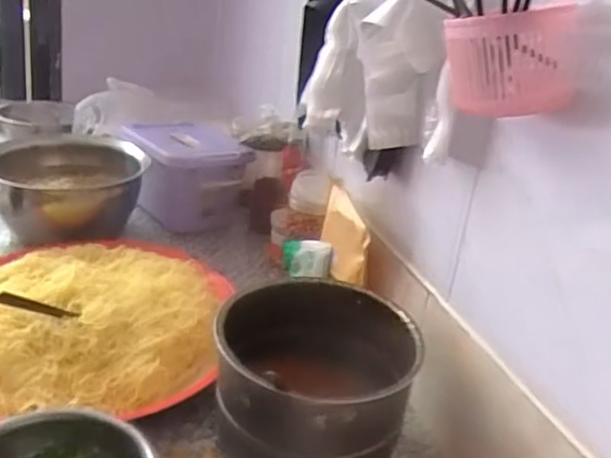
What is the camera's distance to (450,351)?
797 millimetres

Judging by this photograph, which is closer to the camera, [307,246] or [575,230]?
[575,230]

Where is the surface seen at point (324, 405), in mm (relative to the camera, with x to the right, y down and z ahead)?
(19, 169, 624)

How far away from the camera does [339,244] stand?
37.98 inches

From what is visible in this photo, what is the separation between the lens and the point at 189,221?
1.303m

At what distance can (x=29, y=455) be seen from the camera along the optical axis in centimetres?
66.7

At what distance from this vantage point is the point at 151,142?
1317 millimetres

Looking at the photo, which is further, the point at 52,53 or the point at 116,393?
the point at 52,53

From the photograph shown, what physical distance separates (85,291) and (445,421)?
0.502 m

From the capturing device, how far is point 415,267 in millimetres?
835

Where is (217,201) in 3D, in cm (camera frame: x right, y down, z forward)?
(-17.3, -5.4, 125.6)

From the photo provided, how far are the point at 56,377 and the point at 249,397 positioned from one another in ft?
0.886

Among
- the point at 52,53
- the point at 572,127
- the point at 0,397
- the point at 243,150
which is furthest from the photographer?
the point at 52,53

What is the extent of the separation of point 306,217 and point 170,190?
1.140 feet

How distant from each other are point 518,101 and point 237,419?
42.7 cm

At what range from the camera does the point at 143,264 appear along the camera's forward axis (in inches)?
39.09

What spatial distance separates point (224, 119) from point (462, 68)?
1009 mm

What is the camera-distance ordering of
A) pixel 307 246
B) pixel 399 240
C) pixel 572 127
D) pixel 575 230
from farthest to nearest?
pixel 307 246 > pixel 399 240 > pixel 575 230 > pixel 572 127

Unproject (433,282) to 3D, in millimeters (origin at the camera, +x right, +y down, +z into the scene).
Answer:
(164, 68, 811)

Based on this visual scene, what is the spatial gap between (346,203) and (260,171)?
408 millimetres

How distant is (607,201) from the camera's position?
632 millimetres

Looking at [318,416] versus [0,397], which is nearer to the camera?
[318,416]

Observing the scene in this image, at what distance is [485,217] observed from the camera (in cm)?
71.5
